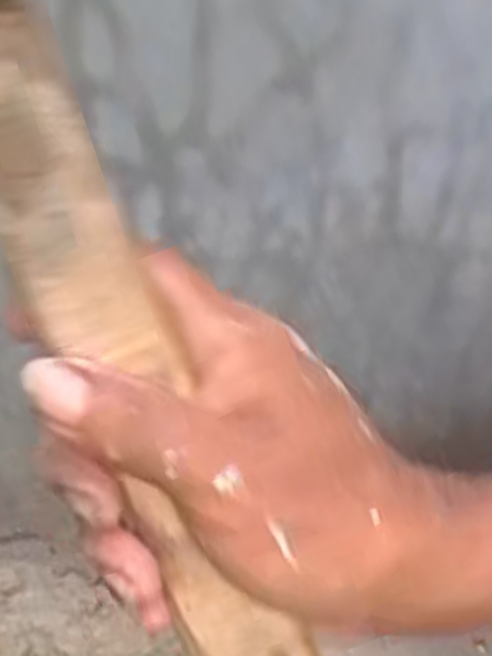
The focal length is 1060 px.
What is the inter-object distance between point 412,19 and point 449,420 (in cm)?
31.4

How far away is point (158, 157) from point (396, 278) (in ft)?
0.678

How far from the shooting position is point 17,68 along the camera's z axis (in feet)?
0.870

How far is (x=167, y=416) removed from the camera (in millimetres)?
274

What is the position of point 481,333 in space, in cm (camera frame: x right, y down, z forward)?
(18.4, 0.5, 85.2)

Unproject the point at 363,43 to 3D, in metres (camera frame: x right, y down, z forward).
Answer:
(0.079, -0.193, 0.747)

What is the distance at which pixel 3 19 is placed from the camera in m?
0.265

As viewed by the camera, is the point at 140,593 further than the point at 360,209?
No

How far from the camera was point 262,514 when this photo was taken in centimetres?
27.0

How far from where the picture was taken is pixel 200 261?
744 mm

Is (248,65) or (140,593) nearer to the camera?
(140,593)

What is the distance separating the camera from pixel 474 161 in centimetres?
79.0

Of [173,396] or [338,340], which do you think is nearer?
[173,396]

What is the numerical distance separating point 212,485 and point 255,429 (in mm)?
20

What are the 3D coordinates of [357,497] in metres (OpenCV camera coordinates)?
(0.029, 0.044, 0.278)

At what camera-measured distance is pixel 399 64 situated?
0.758m

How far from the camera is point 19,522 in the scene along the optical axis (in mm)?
823

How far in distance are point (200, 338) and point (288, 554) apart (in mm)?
63

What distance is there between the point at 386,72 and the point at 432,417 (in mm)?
278

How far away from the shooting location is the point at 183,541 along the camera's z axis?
0.298m

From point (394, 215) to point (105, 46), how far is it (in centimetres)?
25.5
